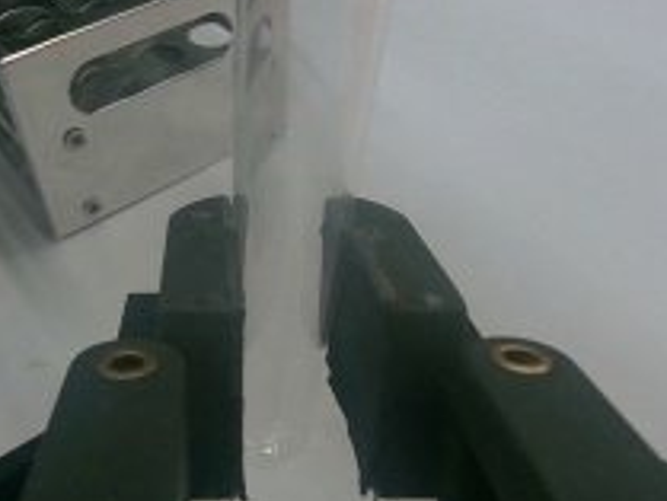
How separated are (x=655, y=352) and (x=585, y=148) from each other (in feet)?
0.316

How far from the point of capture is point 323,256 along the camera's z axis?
0.084m

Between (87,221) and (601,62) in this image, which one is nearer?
(87,221)

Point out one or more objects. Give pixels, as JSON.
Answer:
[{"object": "clear test tube", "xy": [307, 122]}]

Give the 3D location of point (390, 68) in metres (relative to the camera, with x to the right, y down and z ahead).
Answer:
(0.025, -0.083, 0.325)

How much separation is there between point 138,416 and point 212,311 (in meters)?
0.016

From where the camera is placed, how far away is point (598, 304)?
0.233 metres

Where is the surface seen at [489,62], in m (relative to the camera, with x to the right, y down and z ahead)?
(0.069, -0.085, 0.329)

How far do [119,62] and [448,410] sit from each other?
19.1 centimetres

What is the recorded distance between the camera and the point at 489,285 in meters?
0.237

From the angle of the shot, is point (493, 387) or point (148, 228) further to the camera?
point (148, 228)

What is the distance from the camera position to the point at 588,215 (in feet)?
0.858

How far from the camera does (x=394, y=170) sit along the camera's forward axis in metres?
0.276

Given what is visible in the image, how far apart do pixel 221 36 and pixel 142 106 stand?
0.039 metres

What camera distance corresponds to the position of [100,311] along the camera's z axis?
222 millimetres

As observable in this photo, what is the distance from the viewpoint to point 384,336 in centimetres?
7.7

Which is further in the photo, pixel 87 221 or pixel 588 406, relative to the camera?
pixel 87 221

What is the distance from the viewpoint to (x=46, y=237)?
0.244 metres
